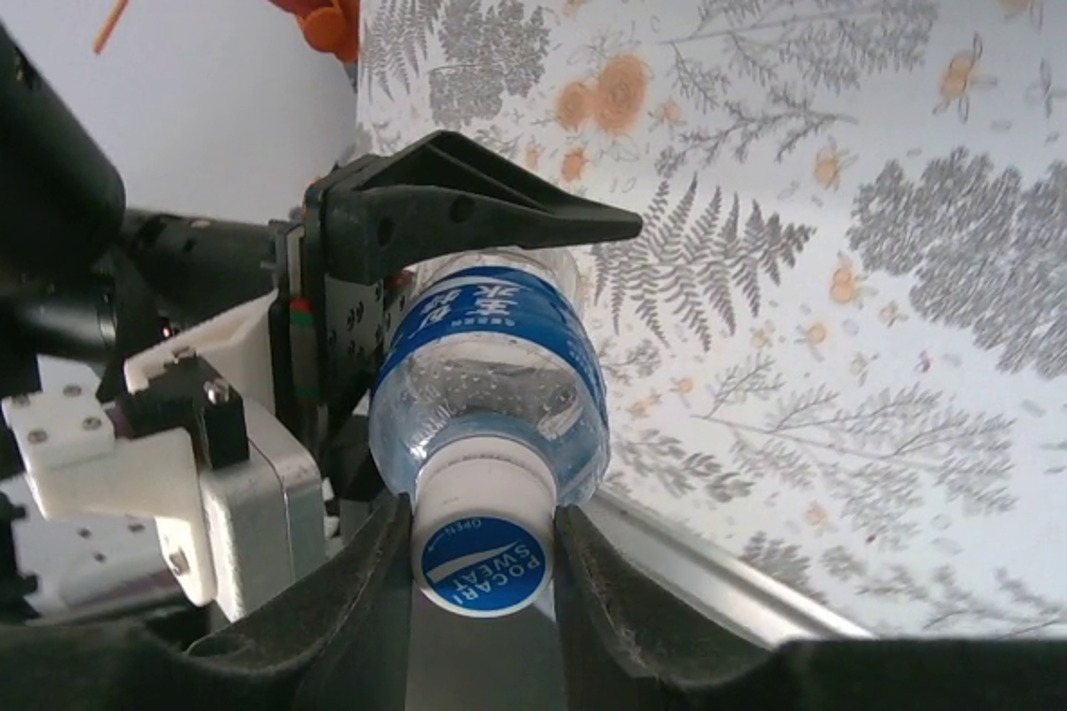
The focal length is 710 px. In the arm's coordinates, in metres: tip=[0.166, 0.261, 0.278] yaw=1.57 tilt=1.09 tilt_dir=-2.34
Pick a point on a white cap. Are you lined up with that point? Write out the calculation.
White cap: pixel (484, 492)
Going straight down, the gripper lands at: (992, 397)
Error right in the picture: about 0.009 m (measured in the arm's xy plane; from this camera angle, the point appears left of the landing spot)
Error up in the picture: about 0.008 m (measured in the arm's xy plane; from this camera angle, the point appears below the landing spot)
Picture right, in the arm's axes = (cos(yaw), sin(yaw)) = (cos(1.57), sin(1.57)) = (0.001, 1.000)
Picture up, in the arm's axes = (-sin(yaw), cos(yaw)) = (-1.000, 0.001)
Move = error right * picture right + error up * picture up = 0.009 * (0.001, 1.000) + 0.008 * (-1.000, 0.001) = (-0.008, 0.009) m
New position = tip + move = (0.166, 0.261) + (-0.008, 0.009) = (0.158, 0.270) m
Distance to move = sqrt((-0.008)^2 + 0.009^2) = 0.012 m
Lined up (within 0.02 m)? 0.012 < 0.02, so yes
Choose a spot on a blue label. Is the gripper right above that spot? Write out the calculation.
Blue label: pixel (481, 564)
Going straight down, the gripper lands at: (992, 397)
Error right in the picture: about 0.011 m (measured in the arm's xy plane; from this camera angle, the point appears left of the landing spot)
Error up in the picture: about -0.005 m
Picture right, in the arm's axes = (cos(yaw), sin(yaw)) = (cos(1.57), sin(1.57)) = (0.001, 1.000)
Picture up, in the arm's axes = (-sin(yaw), cos(yaw)) = (-1.000, 0.001)
Move = error right * picture right + error up * picture up = 0.011 * (0.001, 1.000) + (-0.005) * (-1.000, 0.001) = (0.005, 0.011) m
New position = tip + move = (0.166, 0.261) + (0.005, 0.011) = (0.171, 0.272) m
Distance to move = sqrt(0.005^2 + 0.011^2) = 0.012 m
Lined up (within 0.02 m)? 0.012 < 0.02, so yes
